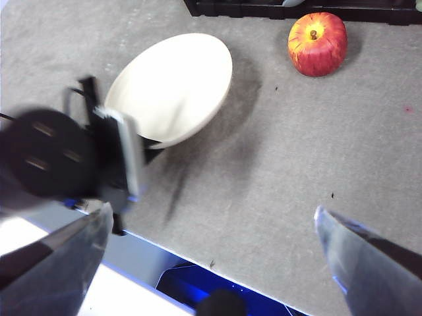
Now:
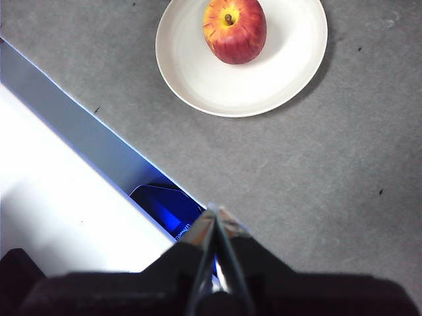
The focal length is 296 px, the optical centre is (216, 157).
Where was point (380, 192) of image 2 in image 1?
[332, 196]
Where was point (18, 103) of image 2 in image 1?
[24, 222]
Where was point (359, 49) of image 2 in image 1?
[276, 88]
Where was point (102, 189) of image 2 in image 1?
[102, 274]
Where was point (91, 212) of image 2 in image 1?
[97, 298]
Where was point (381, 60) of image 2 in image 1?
[295, 90]
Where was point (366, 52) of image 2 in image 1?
[282, 88]
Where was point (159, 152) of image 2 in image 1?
[142, 224]
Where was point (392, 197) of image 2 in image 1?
[344, 197]
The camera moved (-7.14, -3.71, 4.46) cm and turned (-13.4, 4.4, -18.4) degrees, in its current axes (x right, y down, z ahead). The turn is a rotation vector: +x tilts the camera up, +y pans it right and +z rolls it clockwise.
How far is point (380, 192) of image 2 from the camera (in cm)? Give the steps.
In image 1: (332, 196)
Lens distortion: small
With the camera's turn undone = (332, 196) rotated by (13.4, -4.4, 18.4) degrees = (299, 157)
Shift in x = 299 - 380 = -81 px
Pixels from centre = 299 - 216 = 83 px
Depth = (focal length · move right - pixels from centre · move ahead) / shift = (296 · (-7.14) - 83 · 4.46) / (-81) = (-2113.44 - 370.18) / (-81) = -2483.62 / (-81) = 30.7 cm
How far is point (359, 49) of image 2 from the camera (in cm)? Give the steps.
In image 1: (276, 88)
Lens distortion: small
With the camera's turn undone = (276, 88) rotated by (13.4, -4.4, 18.4) degrees = (288, 34)
Shift in x = 288 - 359 = -71 px
Pixels from centre = 288 - 216 = 72 px
Depth = (focal length · move right - pixels from centre · move ahead) / shift = (296 · (-7.14) - 72 · 4.46) / (-71) = (-2113.44 - 321.12) / (-71) = -2434.56 / (-71) = 34.3 cm
